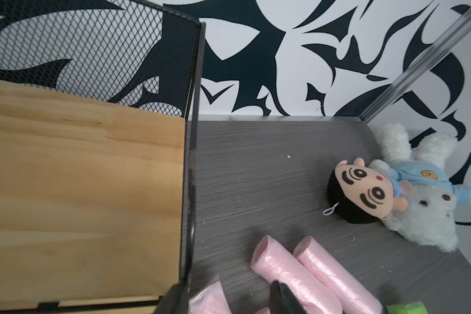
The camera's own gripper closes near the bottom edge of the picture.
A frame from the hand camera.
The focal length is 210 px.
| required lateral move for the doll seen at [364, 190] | Right. |
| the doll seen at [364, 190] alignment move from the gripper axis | Right: 255 millimeters / down: 103 millimeters. |
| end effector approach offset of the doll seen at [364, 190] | 270 millimeters. |
